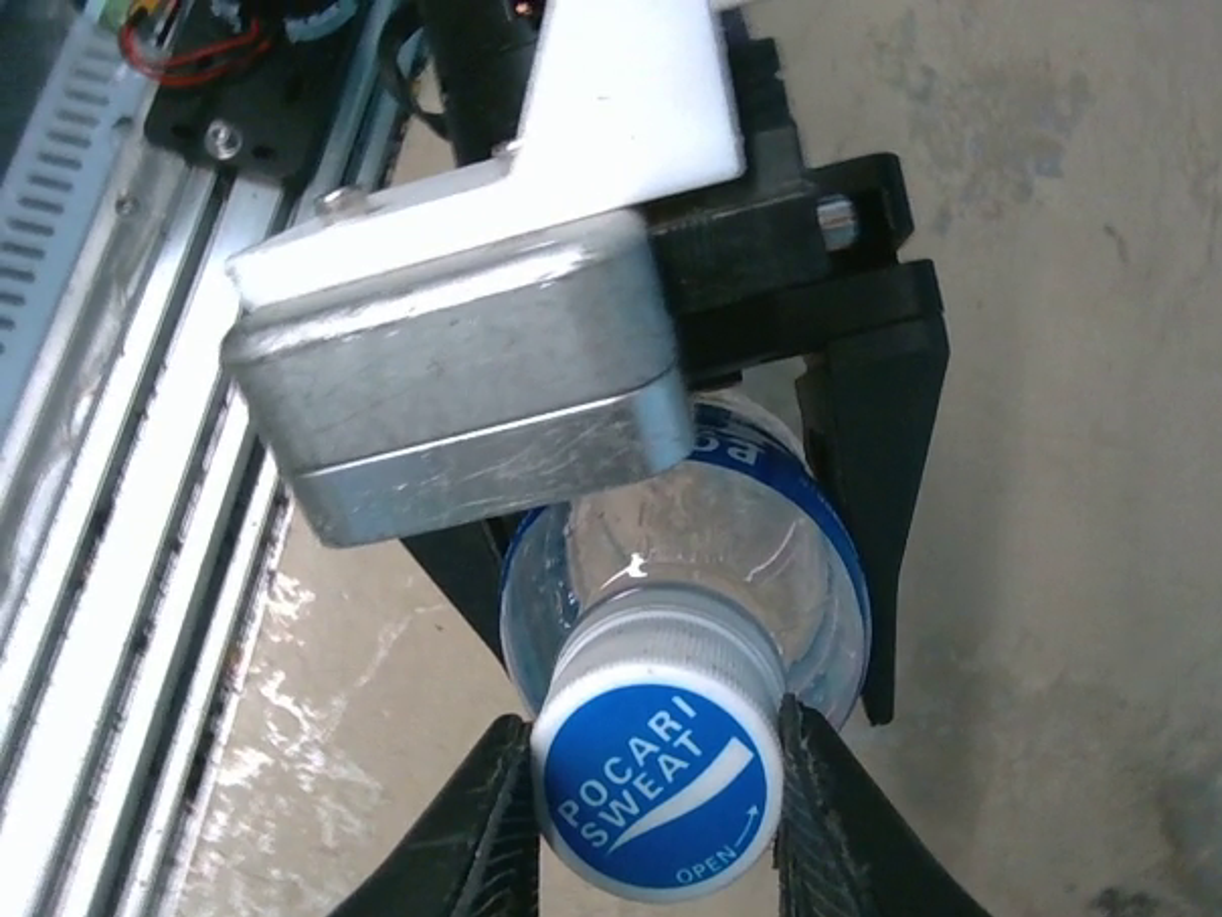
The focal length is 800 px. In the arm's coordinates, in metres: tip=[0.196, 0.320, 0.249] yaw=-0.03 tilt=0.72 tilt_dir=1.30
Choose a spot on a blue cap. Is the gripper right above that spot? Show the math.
Blue cap: at (658, 784)
Going straight down, the gripper lands at: (660, 751)
Offset right in the image ≈ -0.002 m
Offset up in the image ≈ -0.002 m
Image right, in the arm's axes = (cos(yaw), sin(yaw)) = (cos(-0.03), sin(-0.03)) = (1.000, -0.030)
Image up, in the arm's axes = (-sin(yaw), cos(yaw)) = (0.030, 1.000)
Move = offset right × image right + offset up × image up = -0.002 × (1.000, -0.030) + (-0.002) × (0.030, 1.000) = (-0.002, -0.002) m
Target = tip + move = (0.196, 0.320) + (-0.002, -0.002) = (0.194, 0.318) m
Distance to move = √((-0.002)² + (-0.002)²) = 0.003 m
Lined up (within 0.02 m)? 0.003 < 0.02, so yes
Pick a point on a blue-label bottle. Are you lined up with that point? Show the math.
Blue-label bottle: at (699, 531)
Going straight down, the gripper lands at: (660, 751)
Offset right in the image ≈ 0.010 m
Offset up in the image ≈ 0.029 m
Image right, in the arm's axes = (cos(yaw), sin(yaw)) = (cos(-0.03), sin(-0.03)) = (1.000, -0.030)
Image up, in the arm's axes = (-sin(yaw), cos(yaw)) = (0.030, 1.000)
Move = offset right × image right + offset up × image up = 0.010 × (1.000, -0.030) + 0.029 × (0.030, 1.000) = (0.011, 0.029) m
Target = tip + move = (0.196, 0.320) + (0.011, 0.029) = (0.207, 0.349) m
Distance to move = √(0.011² + 0.029²) = 0.031 m
Lined up (within 0.02 m)? 0.031 ≥ 0.02, so no
